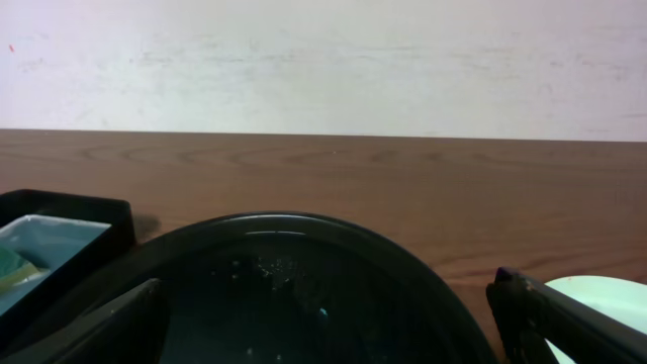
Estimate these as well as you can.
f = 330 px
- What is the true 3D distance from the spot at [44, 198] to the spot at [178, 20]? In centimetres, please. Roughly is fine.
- about 34 cm
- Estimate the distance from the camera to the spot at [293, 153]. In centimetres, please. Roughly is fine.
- about 56 cm
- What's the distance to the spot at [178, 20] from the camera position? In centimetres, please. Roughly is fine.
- about 54 cm
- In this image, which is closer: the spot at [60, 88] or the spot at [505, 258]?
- the spot at [505, 258]
